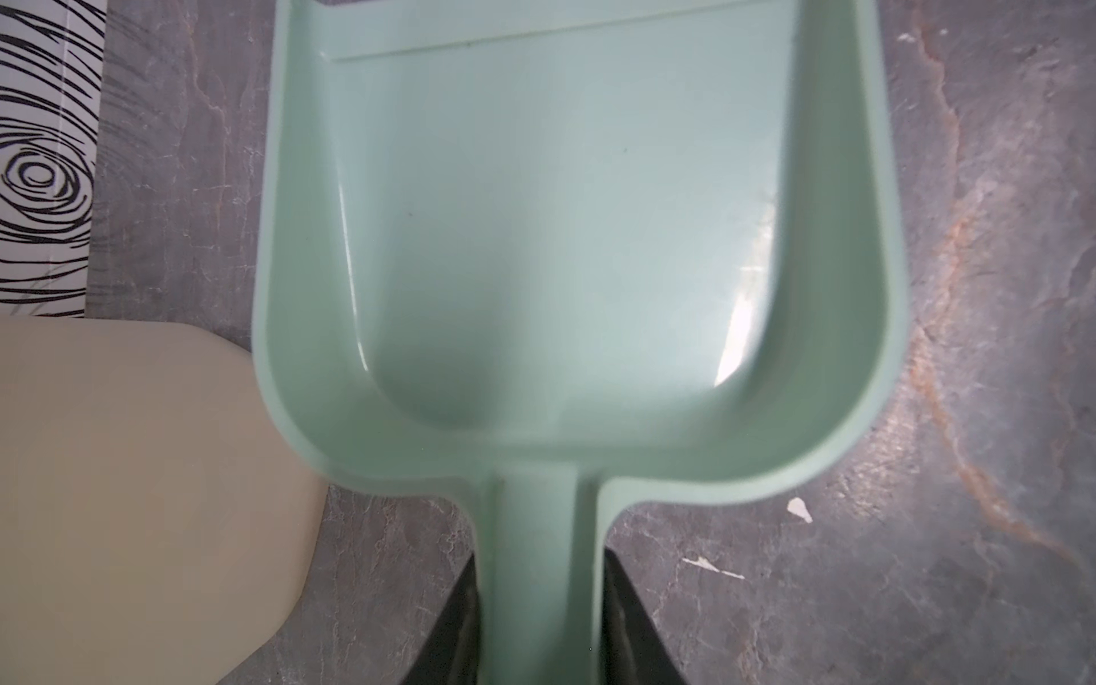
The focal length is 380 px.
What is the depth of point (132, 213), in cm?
31.8
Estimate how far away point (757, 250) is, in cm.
9.8
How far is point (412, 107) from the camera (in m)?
0.112
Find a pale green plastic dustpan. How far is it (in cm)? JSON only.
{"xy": [580, 295], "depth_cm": 10.6}
